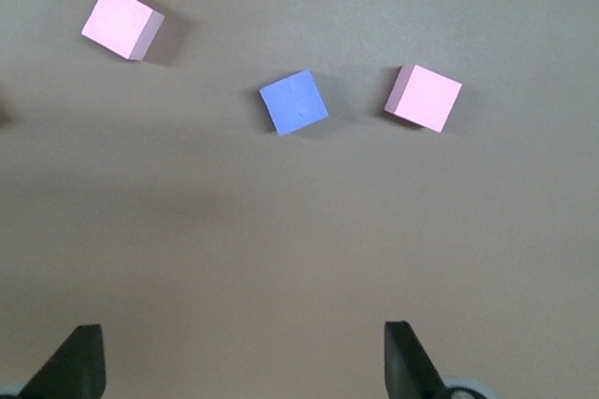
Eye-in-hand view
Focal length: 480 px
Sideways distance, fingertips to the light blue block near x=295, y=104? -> right by 34 millimeters
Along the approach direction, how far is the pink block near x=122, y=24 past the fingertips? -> ~389 millimeters
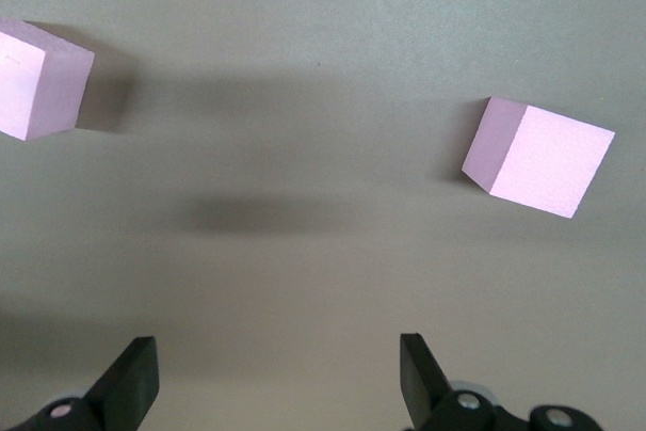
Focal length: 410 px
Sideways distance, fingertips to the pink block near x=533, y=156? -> right by 152 millimeters
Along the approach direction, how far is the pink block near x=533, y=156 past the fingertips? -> ~97 millimeters
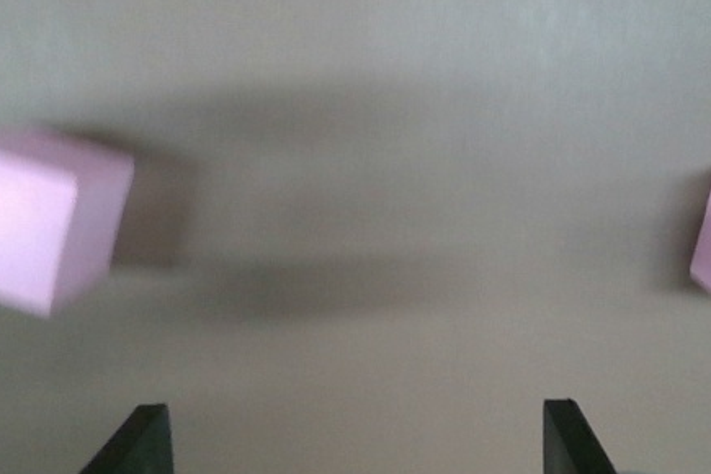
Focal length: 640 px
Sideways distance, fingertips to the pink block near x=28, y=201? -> left by 147 millimeters
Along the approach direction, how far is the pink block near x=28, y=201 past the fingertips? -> ~111 millimeters
